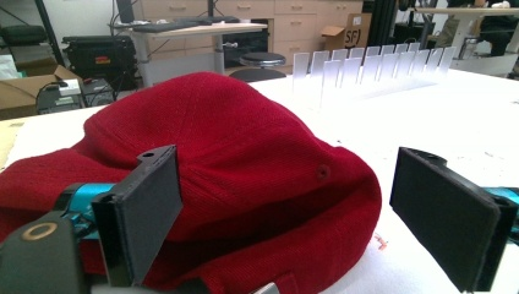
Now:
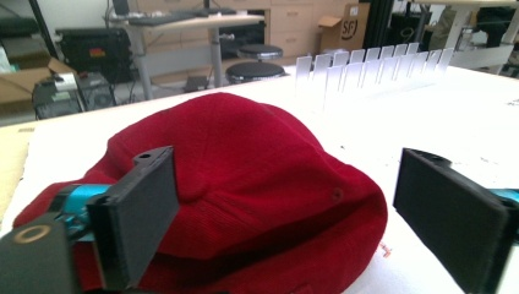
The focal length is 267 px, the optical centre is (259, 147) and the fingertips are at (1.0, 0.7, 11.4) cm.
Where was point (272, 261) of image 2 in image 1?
[252, 246]
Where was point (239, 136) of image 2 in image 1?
[219, 111]
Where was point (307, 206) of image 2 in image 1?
[290, 183]
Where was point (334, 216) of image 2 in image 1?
[323, 200]
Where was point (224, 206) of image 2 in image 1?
[196, 180]
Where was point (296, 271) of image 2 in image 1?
[278, 257]
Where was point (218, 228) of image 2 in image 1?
[188, 203]
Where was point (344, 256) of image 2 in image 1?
[333, 243]
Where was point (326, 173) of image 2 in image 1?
[311, 148]
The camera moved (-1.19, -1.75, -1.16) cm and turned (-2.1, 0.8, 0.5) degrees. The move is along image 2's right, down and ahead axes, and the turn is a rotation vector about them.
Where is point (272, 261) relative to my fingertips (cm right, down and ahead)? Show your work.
In image 1: (252, 246)
Lens distortion: small
Corrected for the turn = (252, 246) rotated by (2.1, -0.8, -0.5) degrees = (249, 235)
Disparity in y = 235 − 261 = -26 px
Pixels from centre = 235 − 147 = 88 px
Depth = (focal length × move down − pixels from centre × move ahead) ÷ disparity = (267 × (-1.75) − 88 × (-1.16)) ÷ (-26) = (-467.25 − (-102.08)) ÷ (-26) = -365.17 ÷ (-26) = 14.0 cm
Right of the camera = (x − centre x) × depth ÷ focal length = (272 − 259) × 14.0 ÷ 267 = 0.7 cm
Down from the camera = (y − centre y) × depth ÷ focal length = (261 − 147) × 14.0 ÷ 267 = 6.0 cm
From the fingertips = (right, down, depth) − fingertips = (0.7, 6.0, 14.0) − (1.0, 0.7, 11.4) = (-0.3, 5.3, 2.6) cm
Would the fingertips close on that exact spot? no
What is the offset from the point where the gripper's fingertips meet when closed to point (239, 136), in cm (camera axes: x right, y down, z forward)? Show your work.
In image 1: (219, 111)
Lens distortion: small
Corrected for the turn = (219, 111) rotated by (2.1, -0.8, -0.5) degrees = (215, 101)
Disparity in y = 101 − 136 = -35 px
Pixels from centre = 101 − 147 = -46 px
Depth = (focal length × move down − pixels from centre × move ahead) ÷ disparity = (267 × (-1.75) − (-46) × (-1.16)) ÷ (-35) = (-467.25 − 53.36) ÷ (-35) = -520.61 ÷ (-35) = 14.9 cm
Right of the camera = (x − centre x) × depth ÷ focal length = (239 − 259) × 14.9 ÷ 267 = -1.1 cm
Down from the camera = (y − centre y) × depth ÷ focal length = (136 − 147) × 14.9 ÷ 267 = -0.6 cm
From the fingertips = (right, down, depth) − fingertips = (-1.1, -0.6, 14.9) − (1.0, 0.7, 11.4) = (-2.1, -1.3, 3.5) cm
Would the fingertips close on that exact spot? no
